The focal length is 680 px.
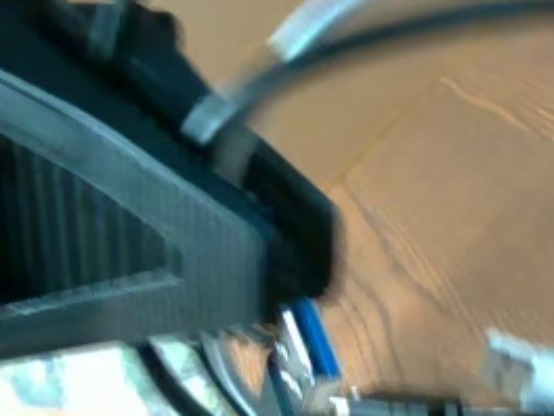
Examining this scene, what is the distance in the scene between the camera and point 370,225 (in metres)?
0.827

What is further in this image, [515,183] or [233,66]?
[233,66]

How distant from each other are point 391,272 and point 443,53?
38.5cm

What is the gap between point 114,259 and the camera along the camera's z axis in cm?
10.7

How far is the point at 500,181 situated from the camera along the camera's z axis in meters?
0.668

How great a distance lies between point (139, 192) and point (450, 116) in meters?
0.798

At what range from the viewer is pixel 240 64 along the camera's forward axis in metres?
0.933

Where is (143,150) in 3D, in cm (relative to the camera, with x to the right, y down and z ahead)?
(-1.8, -0.8, 9.7)

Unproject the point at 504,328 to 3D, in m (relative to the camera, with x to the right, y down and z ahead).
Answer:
(0.183, 0.097, 0.528)

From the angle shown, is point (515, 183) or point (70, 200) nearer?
point (70, 200)

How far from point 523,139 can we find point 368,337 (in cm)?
25.7

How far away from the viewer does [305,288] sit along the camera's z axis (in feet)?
0.316

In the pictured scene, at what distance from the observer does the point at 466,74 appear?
2.931ft

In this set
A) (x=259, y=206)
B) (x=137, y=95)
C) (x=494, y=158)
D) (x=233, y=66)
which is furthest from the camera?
(x=233, y=66)

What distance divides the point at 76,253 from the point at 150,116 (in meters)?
0.025

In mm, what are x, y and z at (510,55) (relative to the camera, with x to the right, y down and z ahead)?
(291, -188, 832)

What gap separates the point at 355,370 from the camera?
65.2cm

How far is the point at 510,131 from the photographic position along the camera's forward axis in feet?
2.351

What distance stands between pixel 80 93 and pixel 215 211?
31 millimetres

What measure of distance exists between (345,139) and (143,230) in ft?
2.931

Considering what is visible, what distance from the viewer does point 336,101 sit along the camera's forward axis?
96.2cm

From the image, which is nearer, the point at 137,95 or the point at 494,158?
the point at 137,95

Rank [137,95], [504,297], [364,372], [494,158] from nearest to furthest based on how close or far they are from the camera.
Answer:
[137,95] < [504,297] < [364,372] < [494,158]
